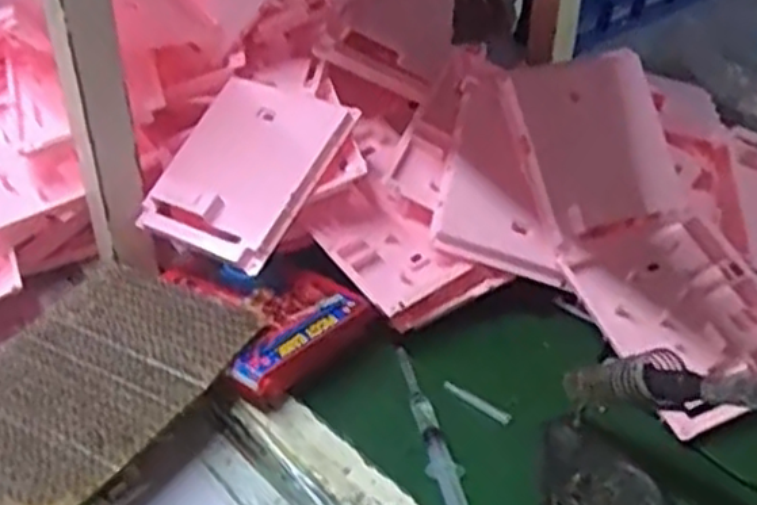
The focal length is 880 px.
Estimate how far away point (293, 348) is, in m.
0.635
